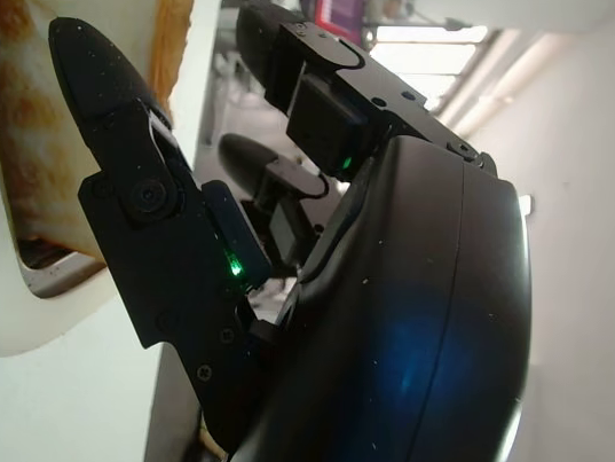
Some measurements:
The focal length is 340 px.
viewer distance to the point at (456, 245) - 0.2 feet.
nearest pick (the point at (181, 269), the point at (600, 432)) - The point at (181, 269).
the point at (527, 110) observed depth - 9.6 feet.
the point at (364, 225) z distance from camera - 0.2 feet.
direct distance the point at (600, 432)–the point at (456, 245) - 9.5 feet.
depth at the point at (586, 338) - 7.4 feet.
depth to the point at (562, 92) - 8.5 feet.
